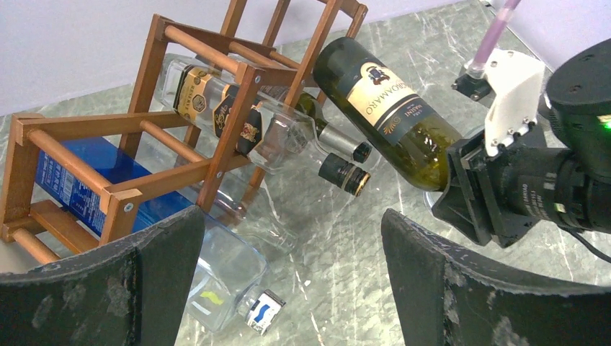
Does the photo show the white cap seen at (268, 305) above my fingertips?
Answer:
No.
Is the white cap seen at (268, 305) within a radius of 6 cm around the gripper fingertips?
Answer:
No
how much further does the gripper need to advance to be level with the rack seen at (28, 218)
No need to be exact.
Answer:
Roughly 7 cm.
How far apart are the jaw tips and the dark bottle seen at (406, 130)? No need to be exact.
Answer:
Looks like 22 cm.
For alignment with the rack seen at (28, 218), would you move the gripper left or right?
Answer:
That's left.
